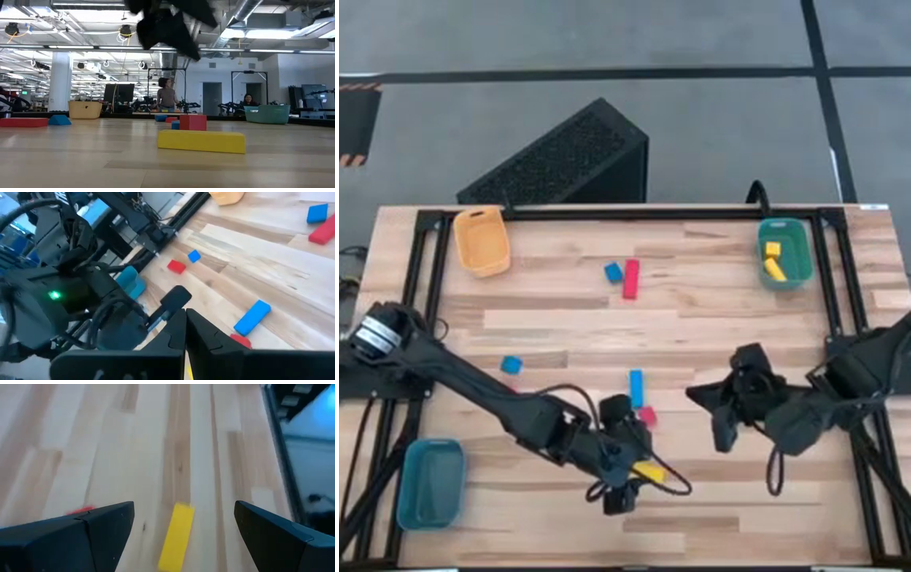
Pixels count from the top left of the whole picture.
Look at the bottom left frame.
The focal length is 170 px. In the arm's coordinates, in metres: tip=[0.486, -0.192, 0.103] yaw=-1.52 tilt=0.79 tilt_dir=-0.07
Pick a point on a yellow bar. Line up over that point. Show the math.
Yellow bar: at (177, 537)
Spot straight below the gripper: (169, 529)
Offset right in the image ≈ 0.010 m
Offset up in the image ≈ -0.007 m
Image right, in the arm's axes = (cos(yaw), sin(yaw)) = (cos(-1.52), sin(-1.52)) = (0.051, -0.999)
Image up, in the arm's axes = (-sin(yaw), cos(yaw)) = (0.999, 0.051)
Move = offset right × image right + offset up × image up = 0.010 × (0.051, -0.999) + (-0.007) × (0.999, 0.051) = (-0.006, -0.010) m
New position = tip + move = (0.486, -0.192) + (-0.006, -0.010) = (0.480, -0.202) m
Length of the move = √((-0.006)² + (-0.010)²) = 0.012 m
Already lined up (within 0.02 m)? 0.012 < 0.02, so yes
